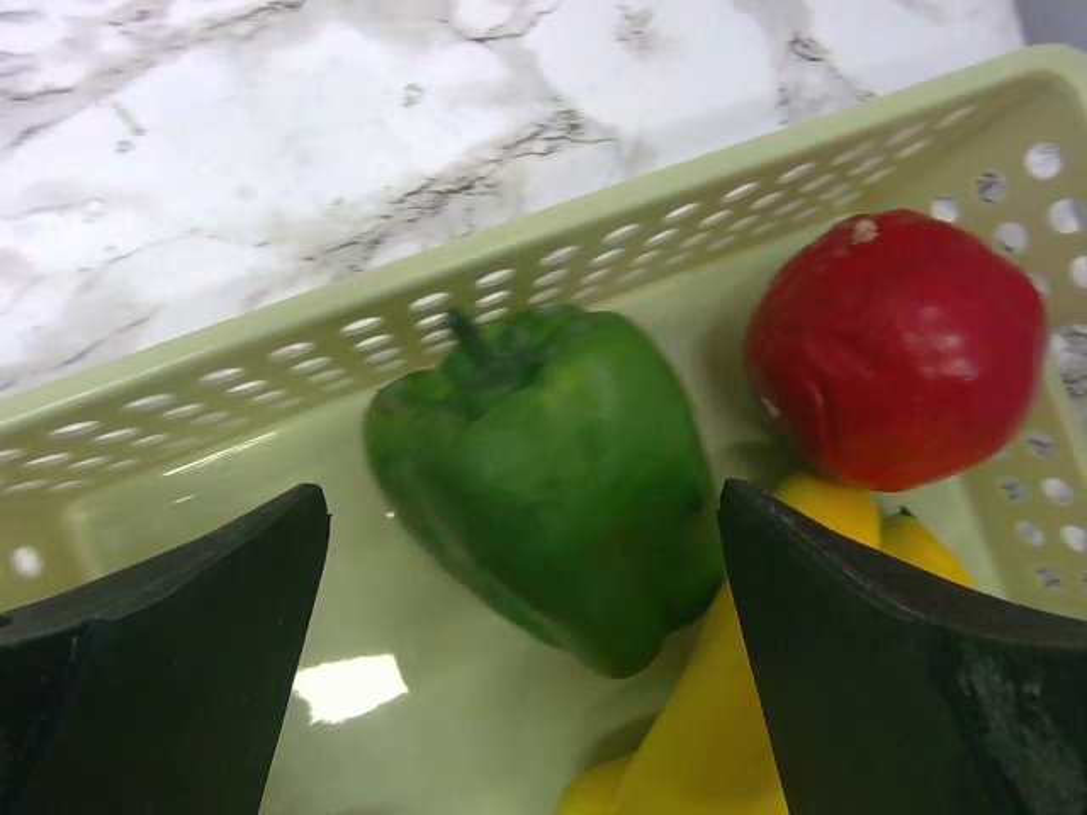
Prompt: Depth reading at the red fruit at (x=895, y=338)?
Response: 5.9in

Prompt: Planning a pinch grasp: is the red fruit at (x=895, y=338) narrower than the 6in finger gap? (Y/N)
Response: Y

